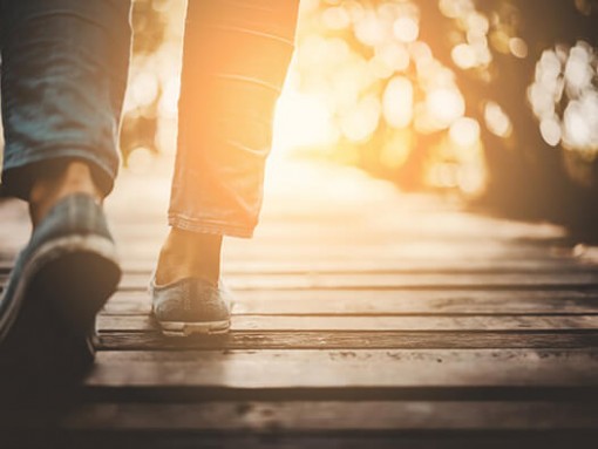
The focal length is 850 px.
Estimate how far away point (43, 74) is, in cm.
81.6
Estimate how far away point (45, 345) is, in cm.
78.5
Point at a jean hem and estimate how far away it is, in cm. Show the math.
Location: (209, 226)
Edges: (168, 220), (252, 233)
Size in the image = √((252 − 168)² + (233 − 220)²) = 85 px
Physical size ≈ 9.7 cm
Depth = focal length × physical size ÷ size in the image = 850 × 9.7 ÷ 85 = 97.0 cm
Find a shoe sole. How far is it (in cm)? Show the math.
Location: (194, 327)
Edges: (161, 328), (230, 326)
Size in the image = √((230 − 161)² + (328 − 326)²) = 69 px
Physical size ≈ 7.5 cm
Depth = focal length × physical size ÷ size in the image = 850 × 7.5 ÷ 69 = 92.4 cm
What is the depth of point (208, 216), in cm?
96.8
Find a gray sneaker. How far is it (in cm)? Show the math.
Location: (191, 307)
Edges: (153, 304), (230, 311)
Size in the image = √((230 − 153)² + (311 − 304)²) = 77 px
Physical size ≈ 8.6 cm
Depth = focal length × physical size ÷ size in the image = 850 × 8.6 ÷ 77 = 94.9 cm
